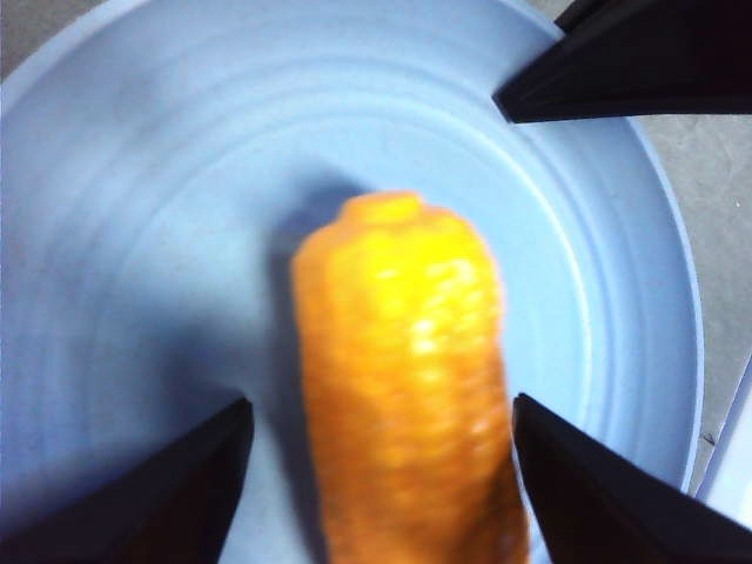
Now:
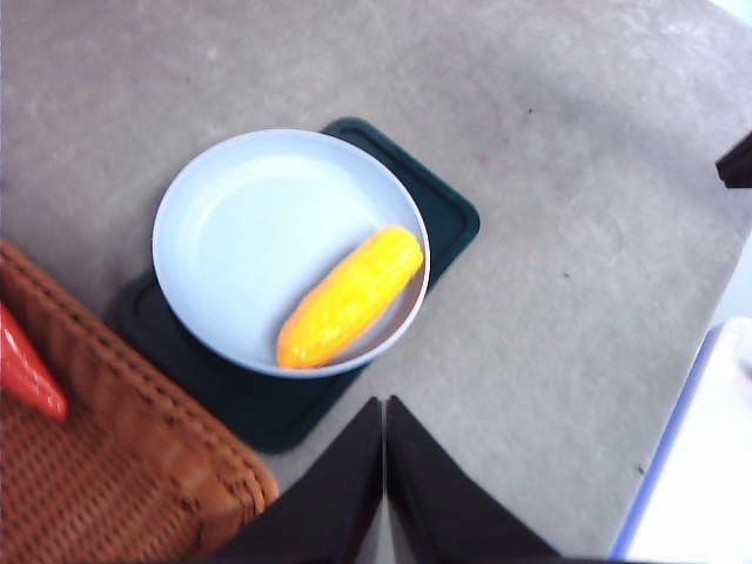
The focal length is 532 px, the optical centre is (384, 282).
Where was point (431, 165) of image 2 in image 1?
out of view
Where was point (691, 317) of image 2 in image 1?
out of view
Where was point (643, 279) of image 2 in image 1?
[721, 167]
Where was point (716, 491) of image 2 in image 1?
out of view
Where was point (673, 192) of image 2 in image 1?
out of view
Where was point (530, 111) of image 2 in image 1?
out of view
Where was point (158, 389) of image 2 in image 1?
out of view
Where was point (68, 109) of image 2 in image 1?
out of view
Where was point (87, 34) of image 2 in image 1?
out of view
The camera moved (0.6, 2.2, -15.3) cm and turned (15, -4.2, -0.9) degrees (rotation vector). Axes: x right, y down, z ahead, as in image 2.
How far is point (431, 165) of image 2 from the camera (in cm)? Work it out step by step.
In image 1: out of view, so can't triangulate
Depth ≈ 49.4 cm
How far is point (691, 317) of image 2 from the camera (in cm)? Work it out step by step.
In image 1: out of view, so can't triangulate
Depth ≈ 47.9 cm
